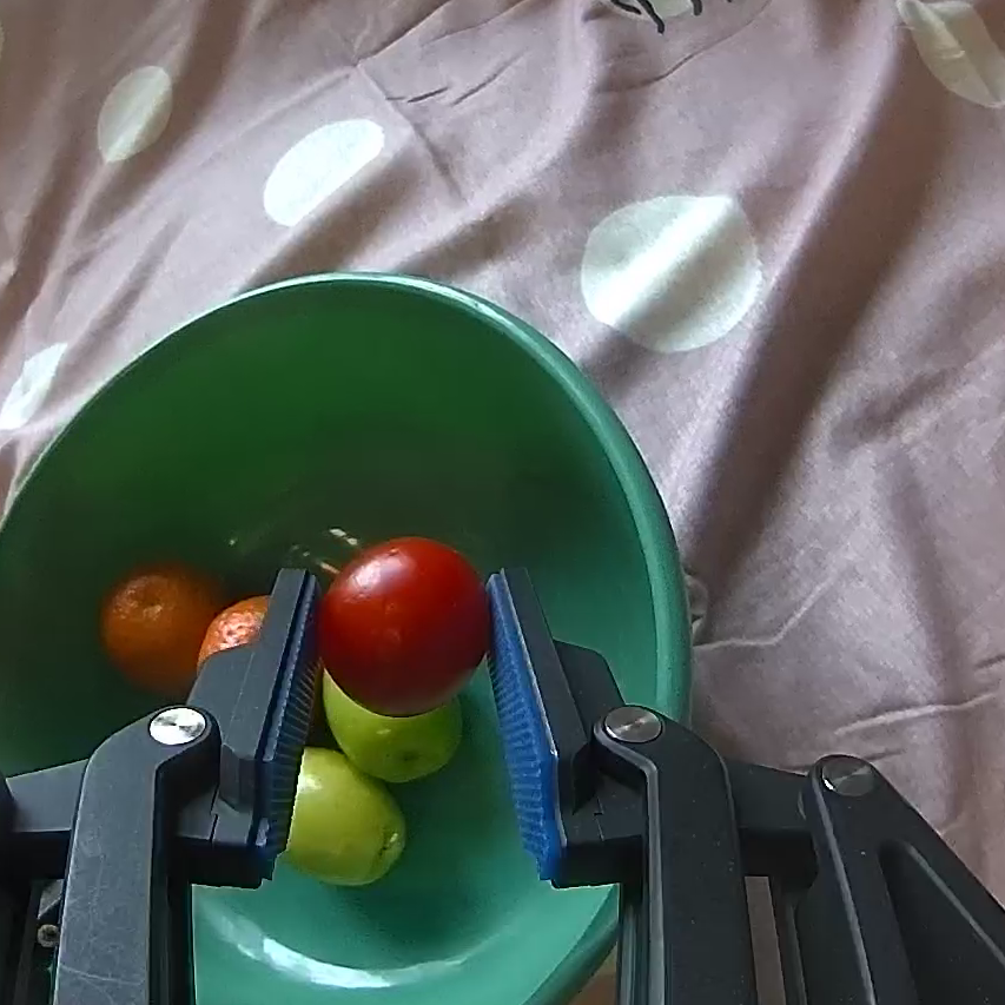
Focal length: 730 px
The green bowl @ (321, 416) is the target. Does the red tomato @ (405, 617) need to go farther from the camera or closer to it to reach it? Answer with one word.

farther

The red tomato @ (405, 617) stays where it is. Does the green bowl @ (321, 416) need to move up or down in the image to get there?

down

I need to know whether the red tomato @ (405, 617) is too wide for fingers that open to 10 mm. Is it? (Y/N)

Y

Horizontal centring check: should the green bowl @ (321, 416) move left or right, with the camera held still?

right

